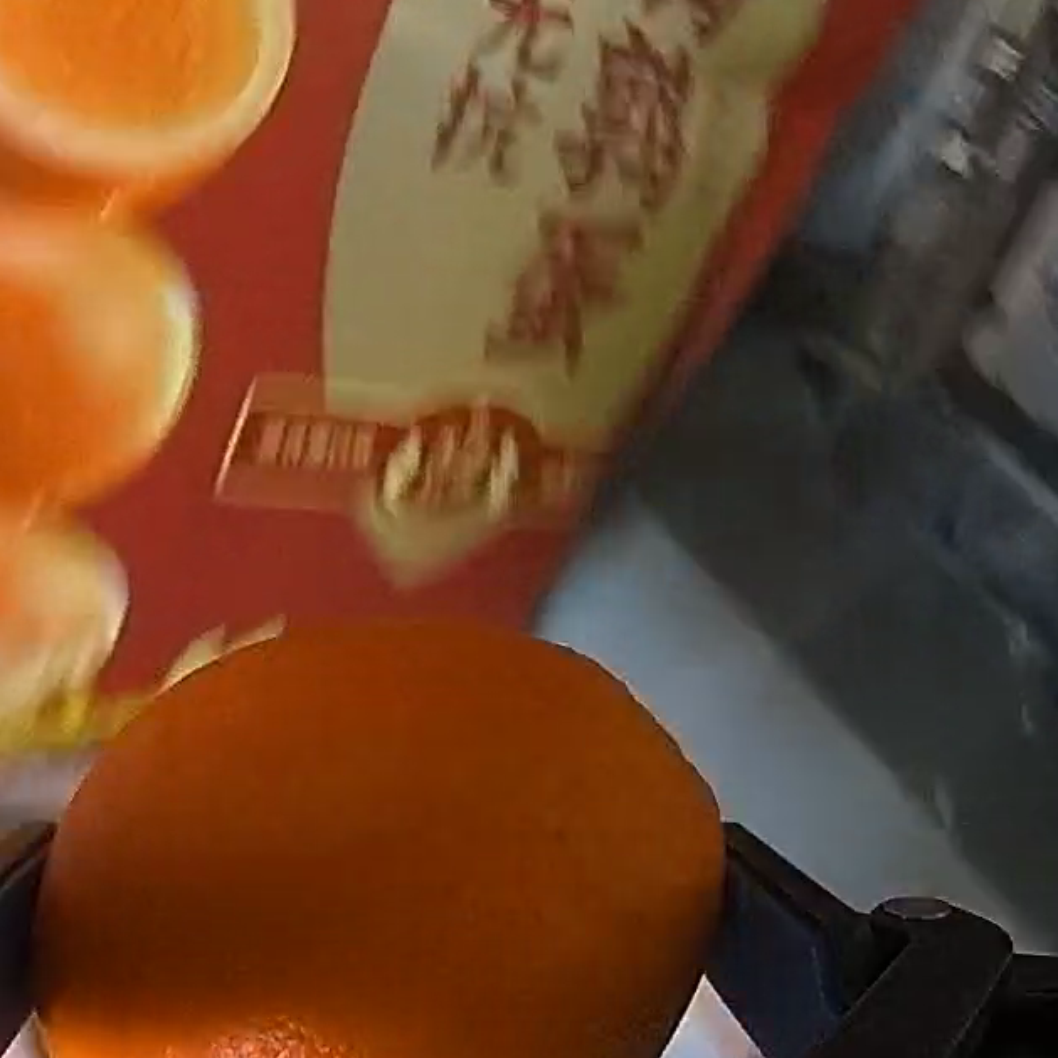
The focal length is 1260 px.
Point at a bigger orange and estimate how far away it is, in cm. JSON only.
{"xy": [379, 912], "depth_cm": 10.8}
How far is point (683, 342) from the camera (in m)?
0.321
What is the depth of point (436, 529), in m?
0.312
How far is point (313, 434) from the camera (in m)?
0.279
